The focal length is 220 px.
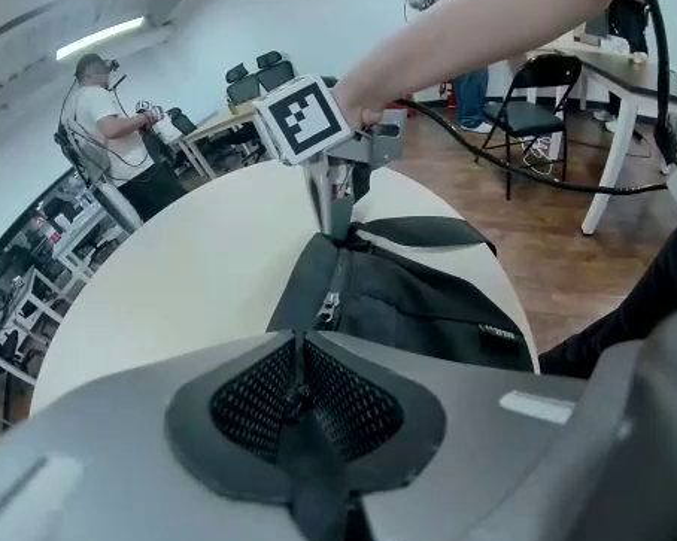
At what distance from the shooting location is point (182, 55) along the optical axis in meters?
2.033

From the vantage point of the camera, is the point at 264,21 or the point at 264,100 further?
the point at 264,21

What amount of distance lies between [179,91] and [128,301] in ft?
15.655

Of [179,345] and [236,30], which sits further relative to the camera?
[236,30]

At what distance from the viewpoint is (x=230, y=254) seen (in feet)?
1.253

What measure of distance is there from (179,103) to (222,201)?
440.1cm

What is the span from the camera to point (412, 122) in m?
2.040

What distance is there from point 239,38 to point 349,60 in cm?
161.6

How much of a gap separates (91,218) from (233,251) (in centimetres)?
186.4

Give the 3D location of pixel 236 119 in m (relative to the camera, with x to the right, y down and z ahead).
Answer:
(-0.804, -1.202, 1.413)

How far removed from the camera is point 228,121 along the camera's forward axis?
1443 millimetres

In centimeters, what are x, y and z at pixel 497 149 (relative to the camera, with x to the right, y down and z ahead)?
(120.8, -81.1, 136.2)

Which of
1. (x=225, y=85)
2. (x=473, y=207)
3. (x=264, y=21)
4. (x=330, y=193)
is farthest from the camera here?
(x=225, y=85)

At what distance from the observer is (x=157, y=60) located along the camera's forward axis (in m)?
1.971

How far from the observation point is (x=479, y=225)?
1135 millimetres

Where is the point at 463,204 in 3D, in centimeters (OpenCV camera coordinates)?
(75.0, -35.8, 124.3)

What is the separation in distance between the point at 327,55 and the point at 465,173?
2.167 m

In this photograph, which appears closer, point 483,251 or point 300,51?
point 483,251

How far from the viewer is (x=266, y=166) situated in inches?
22.26

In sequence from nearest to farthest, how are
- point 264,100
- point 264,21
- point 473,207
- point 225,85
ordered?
point 264,100 < point 473,207 < point 264,21 < point 225,85

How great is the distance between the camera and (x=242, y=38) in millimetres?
1790

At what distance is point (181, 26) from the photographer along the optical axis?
1573 millimetres

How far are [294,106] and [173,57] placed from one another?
474.9 cm
